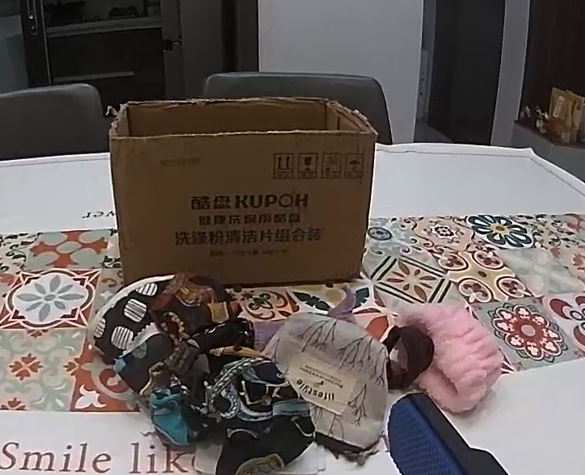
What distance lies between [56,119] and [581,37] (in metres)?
2.999

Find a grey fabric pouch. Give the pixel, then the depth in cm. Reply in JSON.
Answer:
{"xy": [333, 373], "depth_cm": 33.4}

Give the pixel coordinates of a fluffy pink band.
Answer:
[450,352]

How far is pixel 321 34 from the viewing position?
5.185 ft

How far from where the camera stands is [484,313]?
1.527 feet

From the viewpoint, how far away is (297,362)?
339 millimetres

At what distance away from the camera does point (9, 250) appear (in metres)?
0.505

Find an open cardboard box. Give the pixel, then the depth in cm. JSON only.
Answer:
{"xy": [244, 191], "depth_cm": 42.6}

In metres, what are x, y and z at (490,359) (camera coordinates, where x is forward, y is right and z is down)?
(0.352, 0.155, 0.090)

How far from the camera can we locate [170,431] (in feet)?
0.953

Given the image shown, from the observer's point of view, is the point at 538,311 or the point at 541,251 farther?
the point at 541,251

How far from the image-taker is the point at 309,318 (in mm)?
346

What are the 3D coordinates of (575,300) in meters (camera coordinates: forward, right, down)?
(0.497, 0.327, 0.065)

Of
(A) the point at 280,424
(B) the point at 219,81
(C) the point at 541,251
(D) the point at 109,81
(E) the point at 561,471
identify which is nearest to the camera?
(A) the point at 280,424

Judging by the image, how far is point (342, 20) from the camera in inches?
61.89

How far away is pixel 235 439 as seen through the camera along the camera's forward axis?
0.889 ft

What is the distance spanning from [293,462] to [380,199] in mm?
451

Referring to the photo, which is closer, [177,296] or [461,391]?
[461,391]

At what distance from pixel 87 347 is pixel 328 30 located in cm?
146.8

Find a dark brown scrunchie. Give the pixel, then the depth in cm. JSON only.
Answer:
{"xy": [410, 350], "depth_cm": 35.4}

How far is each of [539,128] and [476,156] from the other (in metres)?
2.008
